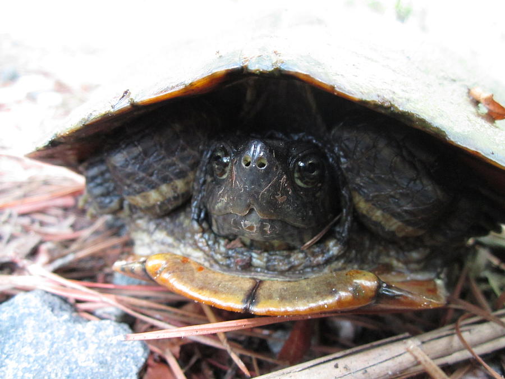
**is the orange pine straw at x=219, y=326 closer than 20 cm to the camera
(yes/no)**
Yes.

**Compute the depth of point x=305, y=258 in camera coordinates. A rough figure will do. Answer in a sentence.**
It's roughly 10 cm from the lens.

**Distance from camera: which is greater, point x=98, y=181 or point x=285, y=292? Answer in a sentence.**
Point x=98, y=181 is further.

**How much distance separates the camera from the brown leaf at x=297, y=342? A rough figure will do. Answer in a sentence.**
I'd estimate 9 cm.

